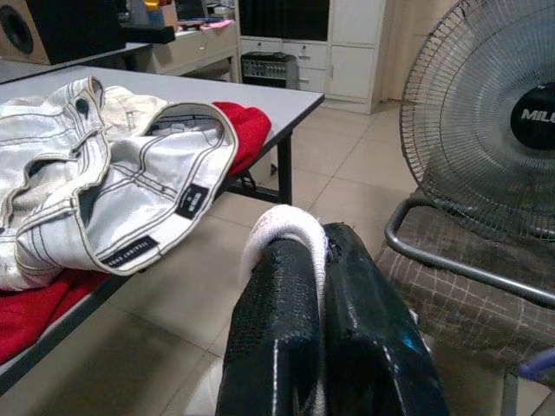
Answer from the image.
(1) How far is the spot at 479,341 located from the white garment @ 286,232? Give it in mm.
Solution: I'd say 773 mm.
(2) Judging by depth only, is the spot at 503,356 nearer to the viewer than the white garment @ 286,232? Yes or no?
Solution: No.
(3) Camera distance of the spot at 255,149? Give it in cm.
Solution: 47.4 cm from the camera.
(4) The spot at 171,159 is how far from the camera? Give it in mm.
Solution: The spot at 171,159 sits about 381 mm away.
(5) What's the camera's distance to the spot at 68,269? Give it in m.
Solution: 0.283 m, roughly.
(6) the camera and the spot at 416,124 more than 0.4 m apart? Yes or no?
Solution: Yes.
